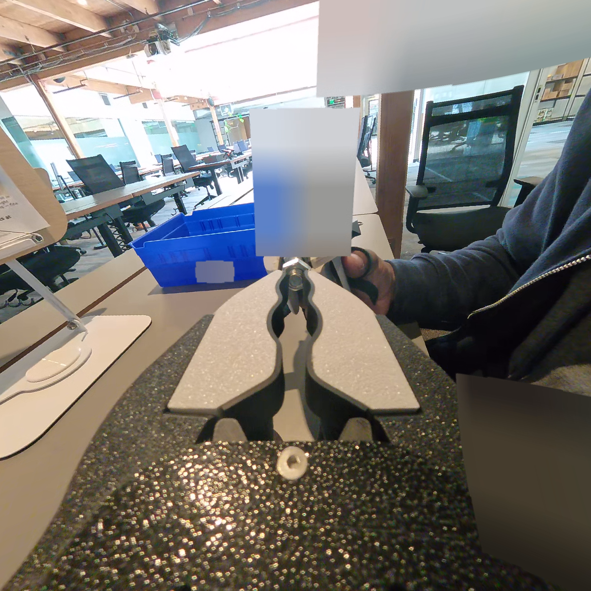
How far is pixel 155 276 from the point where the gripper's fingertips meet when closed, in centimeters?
45.6

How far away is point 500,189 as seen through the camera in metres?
1.401

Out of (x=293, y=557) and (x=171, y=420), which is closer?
(x=293, y=557)

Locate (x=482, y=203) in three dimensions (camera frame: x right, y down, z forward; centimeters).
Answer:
(108.8, -53.5, 144.3)

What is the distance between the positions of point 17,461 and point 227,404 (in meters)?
0.342

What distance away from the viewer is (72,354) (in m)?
0.358

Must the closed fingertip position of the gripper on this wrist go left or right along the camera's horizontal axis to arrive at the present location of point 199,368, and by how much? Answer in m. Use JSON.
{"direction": "left", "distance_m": 0.028}

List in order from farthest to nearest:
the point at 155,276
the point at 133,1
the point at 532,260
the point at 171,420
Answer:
the point at 133,1, the point at 155,276, the point at 532,260, the point at 171,420

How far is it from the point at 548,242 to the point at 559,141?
6.280 meters

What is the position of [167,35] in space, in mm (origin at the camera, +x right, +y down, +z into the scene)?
(-2342, -4749, 4530)

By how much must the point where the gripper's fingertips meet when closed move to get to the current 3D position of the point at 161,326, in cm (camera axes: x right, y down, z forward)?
(-21.6, 6.2, 25.9)

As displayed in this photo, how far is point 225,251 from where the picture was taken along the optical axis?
0.453 metres

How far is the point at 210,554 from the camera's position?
0.038 meters

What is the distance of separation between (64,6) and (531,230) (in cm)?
721.1

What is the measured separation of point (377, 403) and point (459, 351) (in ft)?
0.915

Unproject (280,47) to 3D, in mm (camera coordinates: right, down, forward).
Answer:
(-298, -4848, 4849)

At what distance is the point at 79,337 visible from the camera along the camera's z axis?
0.397 m

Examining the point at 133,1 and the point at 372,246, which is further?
the point at 133,1

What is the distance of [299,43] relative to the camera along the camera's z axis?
4792mm

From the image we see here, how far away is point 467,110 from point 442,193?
0.408 meters

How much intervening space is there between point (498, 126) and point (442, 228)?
23.27 inches

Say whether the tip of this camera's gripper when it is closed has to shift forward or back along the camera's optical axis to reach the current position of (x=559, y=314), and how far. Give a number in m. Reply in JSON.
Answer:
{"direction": "forward", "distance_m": 0.055}

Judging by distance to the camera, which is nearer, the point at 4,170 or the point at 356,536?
the point at 356,536

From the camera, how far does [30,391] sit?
1.031 feet

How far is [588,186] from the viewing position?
208 millimetres

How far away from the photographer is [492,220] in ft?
4.268

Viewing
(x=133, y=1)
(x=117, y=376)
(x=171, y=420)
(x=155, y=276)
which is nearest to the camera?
(x=171, y=420)
